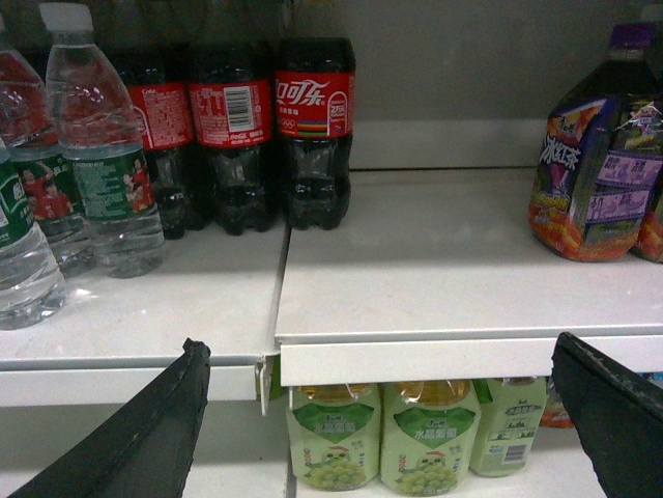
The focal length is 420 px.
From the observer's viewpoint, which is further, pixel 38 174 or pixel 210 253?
pixel 210 253

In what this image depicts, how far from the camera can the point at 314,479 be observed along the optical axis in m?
0.451

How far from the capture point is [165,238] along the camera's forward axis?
44.6cm

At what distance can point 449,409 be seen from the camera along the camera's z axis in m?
0.342

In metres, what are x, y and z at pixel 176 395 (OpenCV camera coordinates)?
(-0.032, 0.027, 0.081)

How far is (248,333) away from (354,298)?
0.295 feet

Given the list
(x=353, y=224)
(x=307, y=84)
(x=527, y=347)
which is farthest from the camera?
(x=353, y=224)

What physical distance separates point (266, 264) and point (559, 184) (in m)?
0.285

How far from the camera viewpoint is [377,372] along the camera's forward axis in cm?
30.2

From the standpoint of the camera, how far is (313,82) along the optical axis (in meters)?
0.372

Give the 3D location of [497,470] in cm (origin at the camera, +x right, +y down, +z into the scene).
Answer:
(16.9, 22.7, 43.8)

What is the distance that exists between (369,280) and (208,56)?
0.247 metres

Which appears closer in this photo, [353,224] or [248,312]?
[248,312]

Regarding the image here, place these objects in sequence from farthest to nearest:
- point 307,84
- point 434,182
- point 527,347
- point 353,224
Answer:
point 434,182 → point 353,224 → point 307,84 → point 527,347

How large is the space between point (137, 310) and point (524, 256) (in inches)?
14.02

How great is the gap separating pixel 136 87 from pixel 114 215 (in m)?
0.119

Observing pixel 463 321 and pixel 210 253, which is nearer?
pixel 463 321

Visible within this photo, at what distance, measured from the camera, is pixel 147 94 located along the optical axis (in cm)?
37.6

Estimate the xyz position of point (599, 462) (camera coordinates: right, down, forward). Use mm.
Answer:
(54, 43, 86)

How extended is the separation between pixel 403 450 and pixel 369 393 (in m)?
0.061

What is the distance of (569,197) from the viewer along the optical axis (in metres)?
0.370

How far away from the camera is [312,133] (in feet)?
1.296

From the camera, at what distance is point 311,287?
0.358 m
